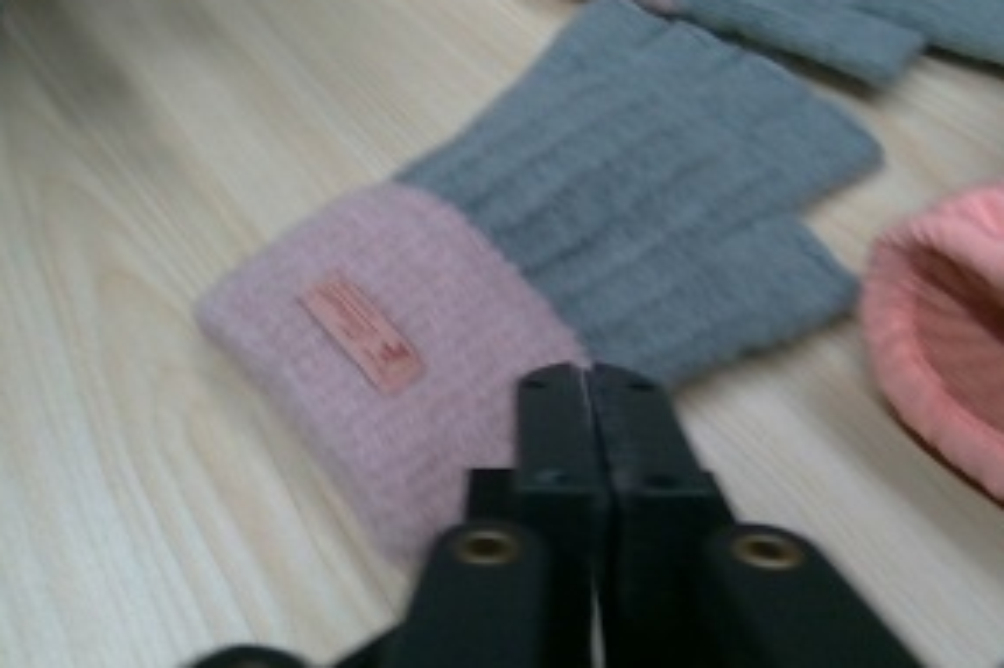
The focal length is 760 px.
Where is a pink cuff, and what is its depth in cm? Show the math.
Location: (379, 323)
Opposite edges: (300, 432), (507, 264)
Span in pixels = sqrt((507 - 300)^2 + (432 - 264)^2) = 267 px
Physical span: about 5.4 cm
Depth = focal length * physical span / span in pixels = 760 * 5.4 / 267 = 15.4 cm
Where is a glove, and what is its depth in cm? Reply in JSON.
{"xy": [585, 236], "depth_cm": 17.2}
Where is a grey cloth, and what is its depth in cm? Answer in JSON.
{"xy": [638, 169], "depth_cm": 18.0}
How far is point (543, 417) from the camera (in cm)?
8.9
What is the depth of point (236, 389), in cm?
17.0
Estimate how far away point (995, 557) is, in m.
0.141
